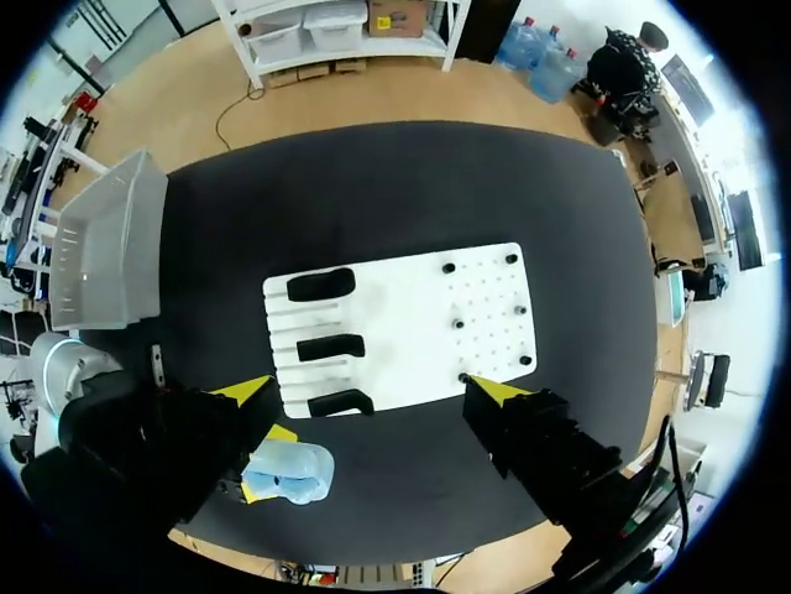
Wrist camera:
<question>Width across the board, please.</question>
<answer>158 millimeters</answer>
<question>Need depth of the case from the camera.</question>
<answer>88 millimeters</answer>
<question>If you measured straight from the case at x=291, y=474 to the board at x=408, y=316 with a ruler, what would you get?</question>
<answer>199 millimeters</answer>
